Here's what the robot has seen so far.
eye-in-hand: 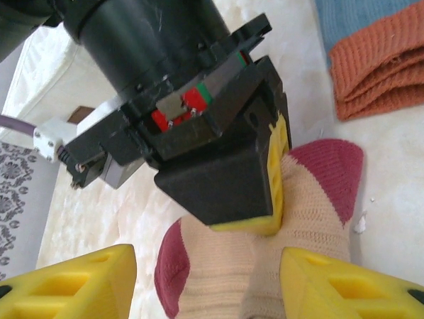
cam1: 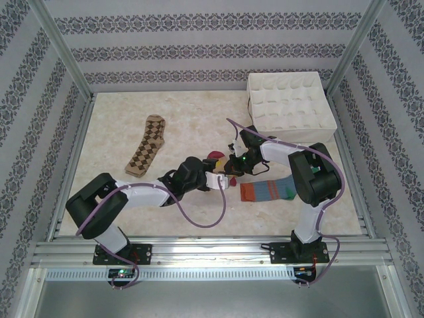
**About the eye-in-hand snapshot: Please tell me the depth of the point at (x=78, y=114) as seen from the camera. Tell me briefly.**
Somewhere near 34.2cm.

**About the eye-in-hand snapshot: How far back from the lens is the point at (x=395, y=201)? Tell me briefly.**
13.7cm.

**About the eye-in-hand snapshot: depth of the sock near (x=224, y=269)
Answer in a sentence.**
Its depth is about 18.1cm.

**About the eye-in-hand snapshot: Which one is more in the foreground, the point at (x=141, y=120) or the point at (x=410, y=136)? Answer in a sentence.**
That would be the point at (x=141, y=120).

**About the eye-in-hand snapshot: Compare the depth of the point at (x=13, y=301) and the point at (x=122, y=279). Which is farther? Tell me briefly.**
The point at (x=122, y=279), by depth.

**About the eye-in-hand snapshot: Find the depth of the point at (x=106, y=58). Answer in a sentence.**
That's 10.5cm.

